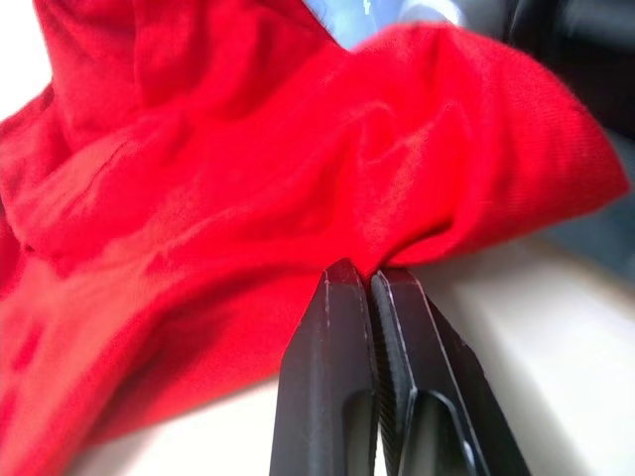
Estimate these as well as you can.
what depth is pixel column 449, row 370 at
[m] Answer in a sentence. The image puts pixel column 449, row 370 at a depth of 0.061 m.
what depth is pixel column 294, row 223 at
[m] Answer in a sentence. The image puts pixel column 294, row 223 at a depth of 0.108 m.
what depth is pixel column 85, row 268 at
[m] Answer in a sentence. The image puts pixel column 85, row 268 at a depth of 0.130 m.
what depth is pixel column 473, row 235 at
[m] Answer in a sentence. The image puts pixel column 473, row 235 at a depth of 0.081 m.
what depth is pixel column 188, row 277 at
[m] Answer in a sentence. The image puts pixel column 188, row 277 at a depth of 0.099 m.
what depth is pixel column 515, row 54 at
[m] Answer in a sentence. The image puts pixel column 515, row 54 at a depth of 0.088 m.
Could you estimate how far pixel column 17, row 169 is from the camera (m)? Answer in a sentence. Pixel column 17, row 169 appears at a camera distance of 0.154 m.
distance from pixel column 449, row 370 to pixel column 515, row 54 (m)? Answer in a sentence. The distance of pixel column 449, row 370 from pixel column 515, row 54 is about 0.073 m.
